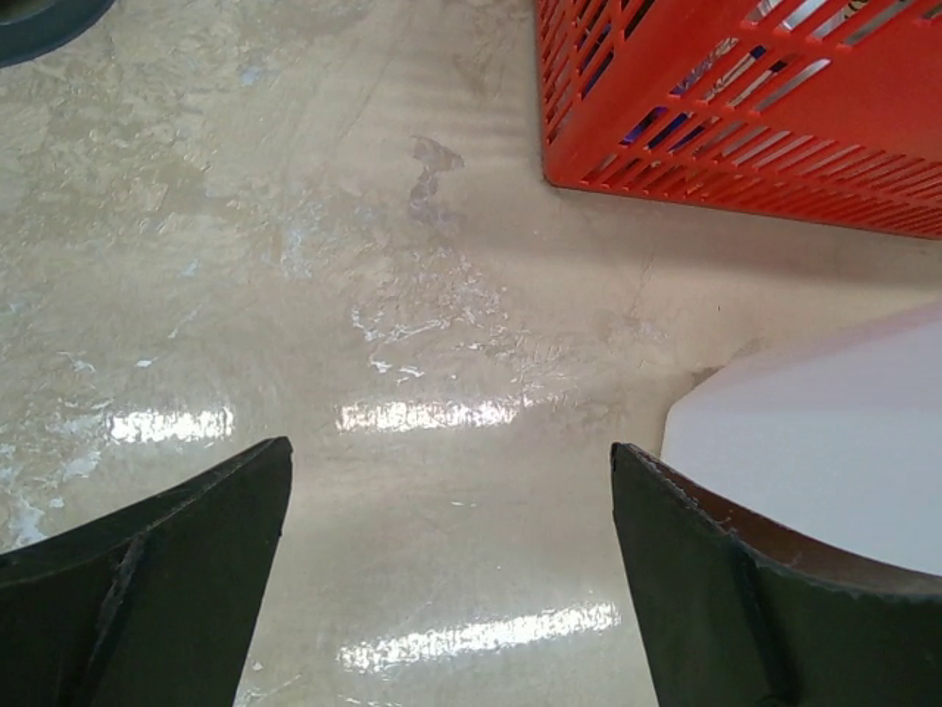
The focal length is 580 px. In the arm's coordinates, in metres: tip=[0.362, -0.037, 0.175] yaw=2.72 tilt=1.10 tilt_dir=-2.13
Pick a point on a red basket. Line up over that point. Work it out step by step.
Red basket: pixel (797, 109)
Where the gripper would land: (374, 474)
Gap right in the image ≈ 0.172 m
Gap up in the image ≈ 0.165 m
Image right, in the arm's axes = (cos(yaw), sin(yaw)) = (cos(2.72), sin(2.72)) = (-0.912, 0.409)
Image up, in the arm's axes = (-sin(yaw), cos(yaw)) = (-0.409, -0.912)
Move = gap right × image right + gap up × image up = 0.172 × (-0.912, 0.409) + 0.165 × (-0.409, -0.912) = (-0.224, -0.080) m
Goal = tip + move = (0.362, -0.037) + (-0.224, -0.080) = (0.138, -0.117) m
Length of the move = √((-0.224)² + (-0.080)²) = 0.238 m
Lined up already (within 0.02 m)? 0.238 ≥ 0.02, so no
